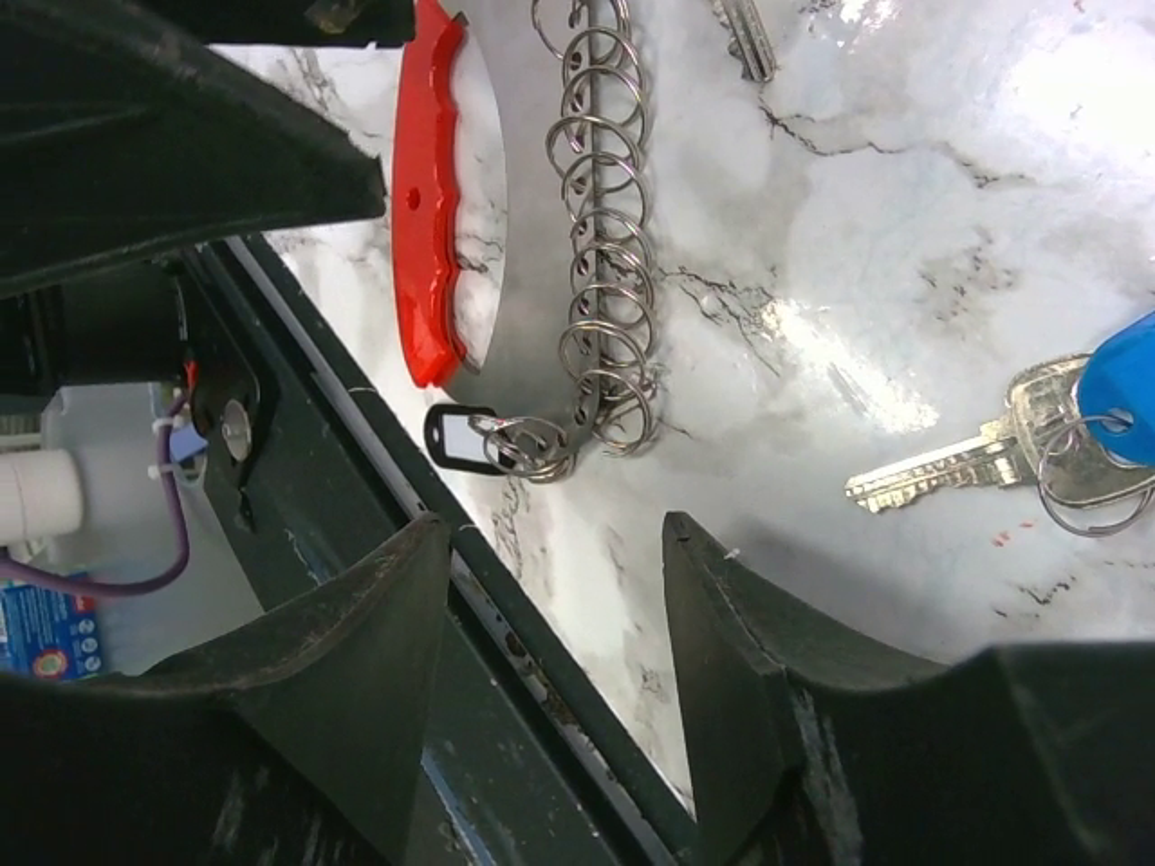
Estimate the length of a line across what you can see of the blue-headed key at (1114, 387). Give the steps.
Real size: about 2.0 cm
Edges: (1114, 334), (1114, 460)
Apparent size = 460 - 334 = 126 px
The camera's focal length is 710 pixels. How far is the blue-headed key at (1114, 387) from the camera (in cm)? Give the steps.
Distance from the camera = focal length * real size / apparent size = 710 * 2.0 / 126 = 11.3 cm
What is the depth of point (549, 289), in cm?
19.5
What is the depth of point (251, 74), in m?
0.107
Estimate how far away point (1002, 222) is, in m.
0.120
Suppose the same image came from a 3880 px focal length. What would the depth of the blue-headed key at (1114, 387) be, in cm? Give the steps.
Distance from the camera = focal length * real size / apparent size = 3880 * 2.0 / 126 = 61.6 cm
